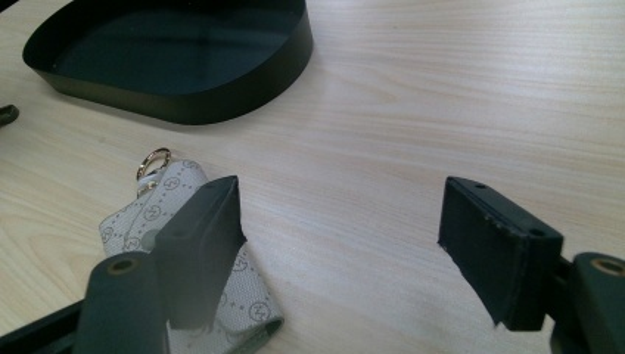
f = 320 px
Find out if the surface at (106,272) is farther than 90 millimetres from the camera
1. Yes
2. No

2

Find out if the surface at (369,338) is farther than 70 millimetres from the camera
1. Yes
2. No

1

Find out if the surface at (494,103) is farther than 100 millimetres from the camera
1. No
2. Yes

2

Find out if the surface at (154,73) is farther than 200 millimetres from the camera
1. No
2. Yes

2

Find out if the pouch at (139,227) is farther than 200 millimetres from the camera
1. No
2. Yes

1

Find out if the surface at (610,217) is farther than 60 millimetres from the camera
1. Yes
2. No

1

